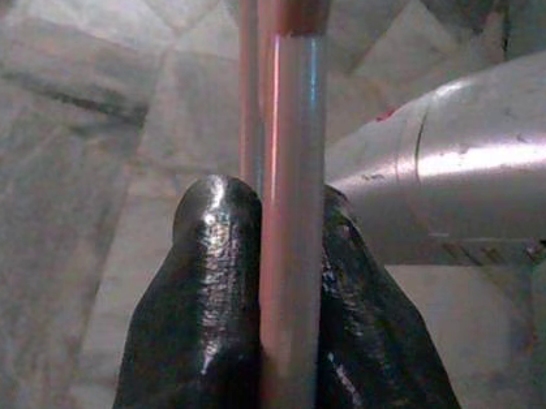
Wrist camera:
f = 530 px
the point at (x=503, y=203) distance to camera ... 23.8 cm
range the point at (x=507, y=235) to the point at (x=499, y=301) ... 77.1 cm
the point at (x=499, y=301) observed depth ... 95.0 cm
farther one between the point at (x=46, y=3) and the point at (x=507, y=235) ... The point at (x=46, y=3)
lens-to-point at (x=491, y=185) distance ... 23.8 cm
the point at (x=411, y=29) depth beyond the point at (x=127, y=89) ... 30.3 cm
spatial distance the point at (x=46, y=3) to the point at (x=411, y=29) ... 78.9 cm
